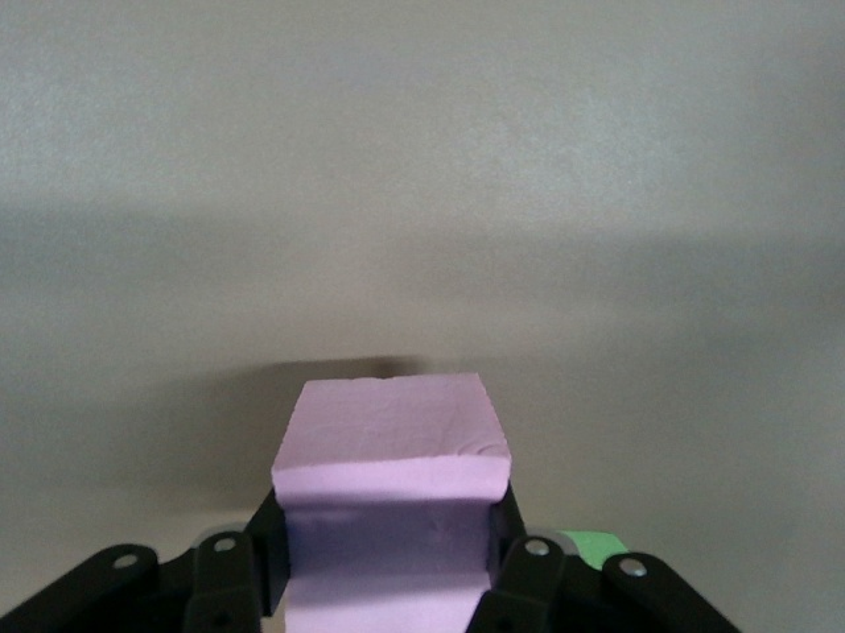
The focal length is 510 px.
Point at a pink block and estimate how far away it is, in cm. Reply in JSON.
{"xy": [391, 468], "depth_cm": 12.9}
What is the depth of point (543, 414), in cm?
24.0
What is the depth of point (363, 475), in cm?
12.9
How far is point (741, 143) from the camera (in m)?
0.22
